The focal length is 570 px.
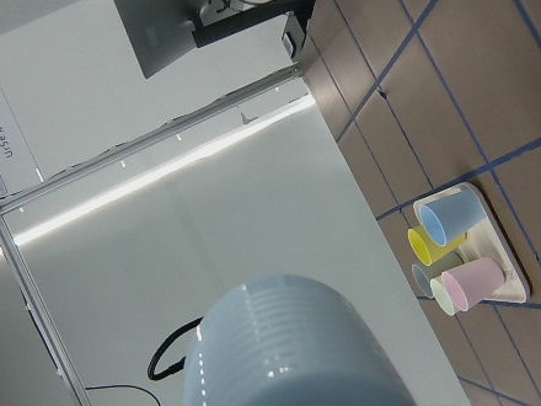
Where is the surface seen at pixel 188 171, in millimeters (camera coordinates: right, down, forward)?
(-387, -148, 2700)

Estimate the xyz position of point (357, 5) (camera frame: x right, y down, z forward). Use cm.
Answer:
(15.6, -35.6, 104.3)

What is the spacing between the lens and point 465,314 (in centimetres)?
124.9

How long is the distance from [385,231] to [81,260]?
5.245ft

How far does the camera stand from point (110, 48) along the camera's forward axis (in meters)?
2.788

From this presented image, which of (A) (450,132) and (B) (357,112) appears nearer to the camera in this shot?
(A) (450,132)

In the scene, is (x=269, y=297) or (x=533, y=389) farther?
(x=533, y=389)

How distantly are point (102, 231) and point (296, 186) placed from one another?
93.1 centimetres

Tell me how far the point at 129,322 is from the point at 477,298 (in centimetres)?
193.3

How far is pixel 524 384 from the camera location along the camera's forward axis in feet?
3.634

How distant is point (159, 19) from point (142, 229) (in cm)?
149.7

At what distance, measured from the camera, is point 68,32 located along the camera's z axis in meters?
2.785

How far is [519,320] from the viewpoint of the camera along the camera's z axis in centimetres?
99.6

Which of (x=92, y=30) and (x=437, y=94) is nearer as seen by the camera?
(x=437, y=94)

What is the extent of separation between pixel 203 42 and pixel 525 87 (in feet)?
2.805

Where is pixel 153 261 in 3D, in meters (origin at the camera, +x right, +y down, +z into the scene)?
(-0.544, 0.271, 2.623)

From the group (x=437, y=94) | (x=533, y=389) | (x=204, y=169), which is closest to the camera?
(x=437, y=94)

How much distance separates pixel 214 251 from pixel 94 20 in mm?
1272

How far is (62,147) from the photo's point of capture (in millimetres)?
2694

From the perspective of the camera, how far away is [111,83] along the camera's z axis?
9.066 ft

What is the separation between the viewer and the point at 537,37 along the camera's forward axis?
2.063ft

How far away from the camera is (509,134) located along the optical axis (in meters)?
0.765

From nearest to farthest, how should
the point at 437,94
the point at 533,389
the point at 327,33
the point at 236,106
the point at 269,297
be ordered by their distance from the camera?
the point at 269,297, the point at 437,94, the point at 533,389, the point at 327,33, the point at 236,106
